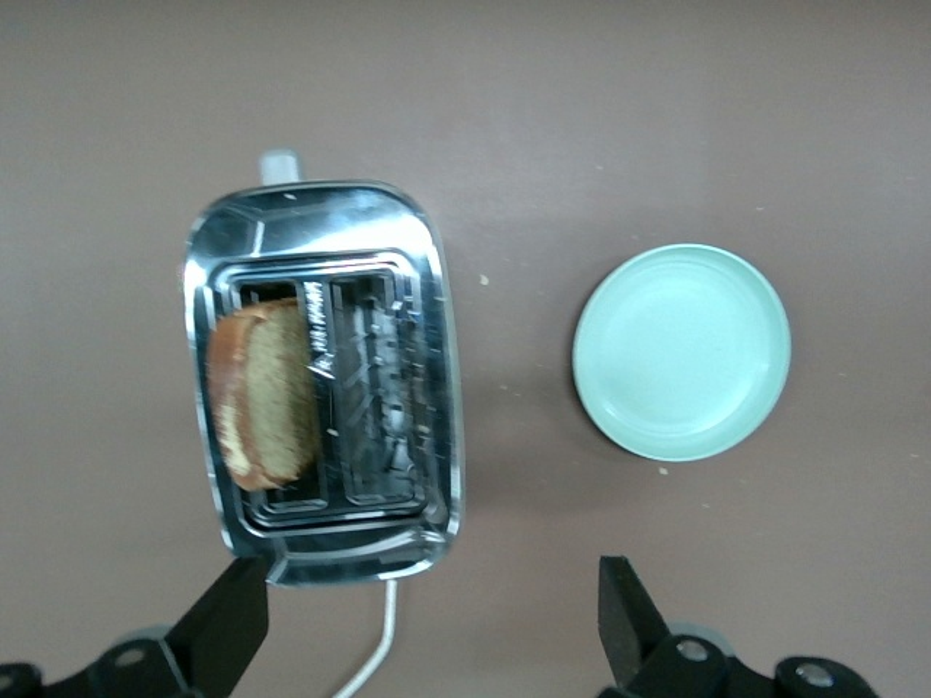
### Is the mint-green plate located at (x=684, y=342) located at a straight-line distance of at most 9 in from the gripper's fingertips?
No

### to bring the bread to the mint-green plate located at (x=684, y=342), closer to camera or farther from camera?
farther

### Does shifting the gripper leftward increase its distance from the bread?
No

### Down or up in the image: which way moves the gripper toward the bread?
up

